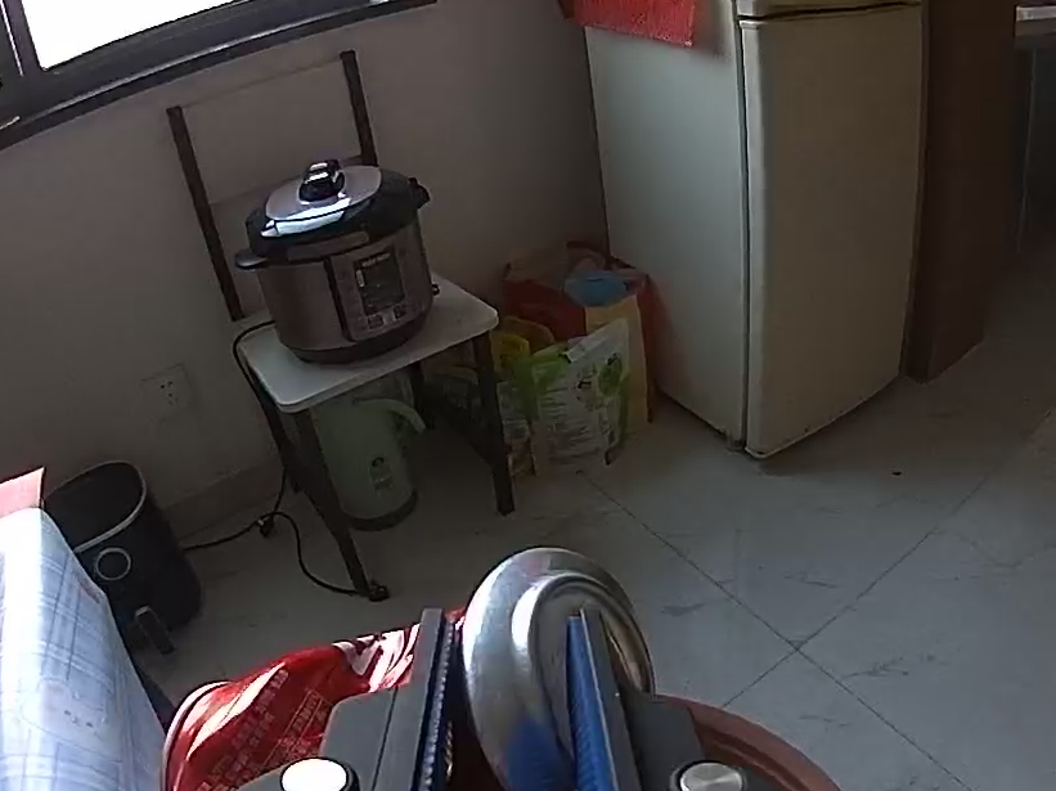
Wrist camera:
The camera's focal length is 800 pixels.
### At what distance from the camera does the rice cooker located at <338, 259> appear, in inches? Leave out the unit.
43.5

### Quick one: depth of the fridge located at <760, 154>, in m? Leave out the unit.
1.151

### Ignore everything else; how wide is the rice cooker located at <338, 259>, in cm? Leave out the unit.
28.7

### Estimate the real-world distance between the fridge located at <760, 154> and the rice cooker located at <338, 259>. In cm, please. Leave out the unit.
66.9

